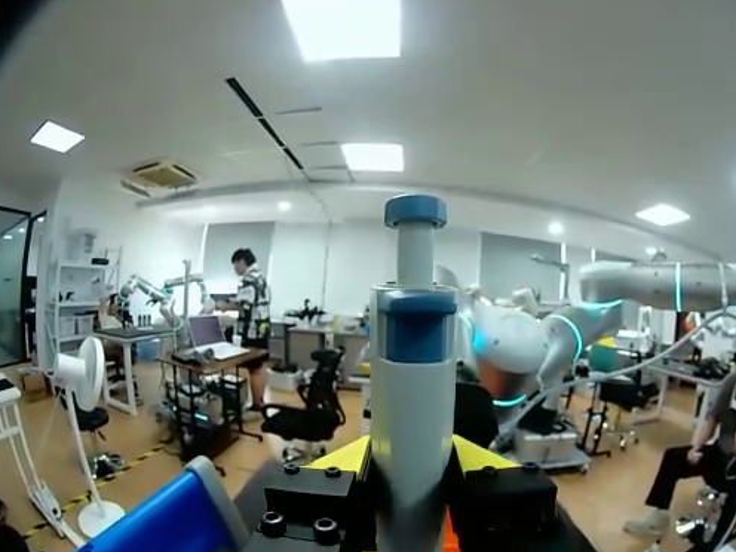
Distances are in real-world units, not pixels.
how far away is the spot at pixel (261, 471) from the spot at pixel (227, 245)
A rough figure will do.
578cm.
Guess how far the spot at pixel (227, 245) is from the lens. A rough figure will do.
571cm.
distance from the spot at pixel (634, 425) to the spot at pixel (300, 156)? A rough figure will do.
477cm.
the depth at the spot at pixel (634, 425)? A rough figure will do.
228cm.
Would you say the spot at pixel (261, 471) or the spot at pixel (300, 156) is farther from the camera?
The spot at pixel (300, 156).
How far does the camera sit from the spot at pixel (205, 367)? A rough figure will do.
163cm.
